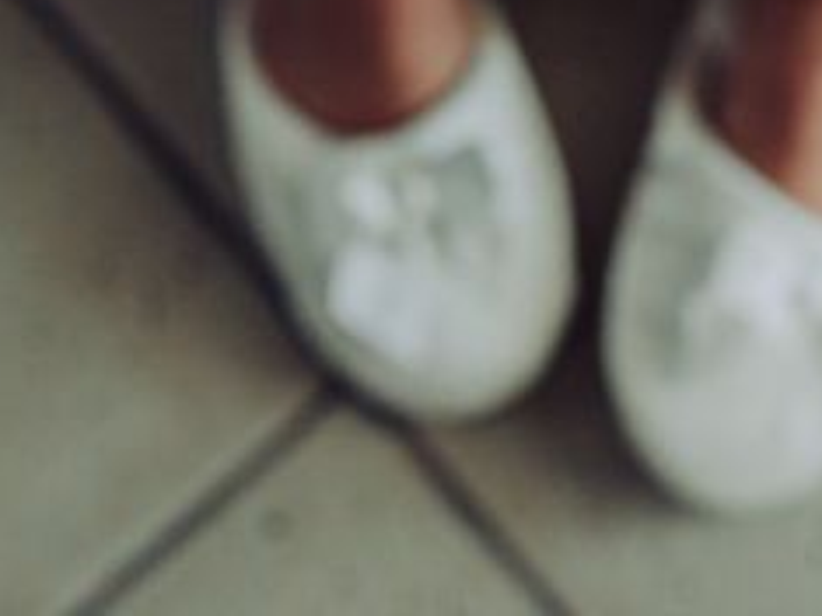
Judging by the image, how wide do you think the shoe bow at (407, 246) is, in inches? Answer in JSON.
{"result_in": 2.2}
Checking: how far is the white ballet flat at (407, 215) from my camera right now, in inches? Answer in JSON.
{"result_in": 39.5}
